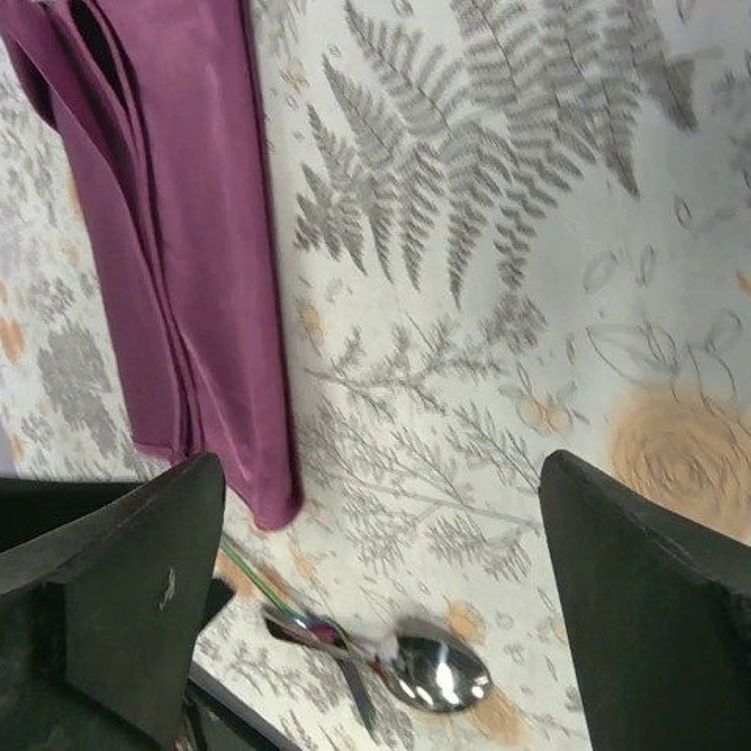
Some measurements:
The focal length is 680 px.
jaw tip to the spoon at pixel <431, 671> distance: 16cm
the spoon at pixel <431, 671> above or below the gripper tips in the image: below
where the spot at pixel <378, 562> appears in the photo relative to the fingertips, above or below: below
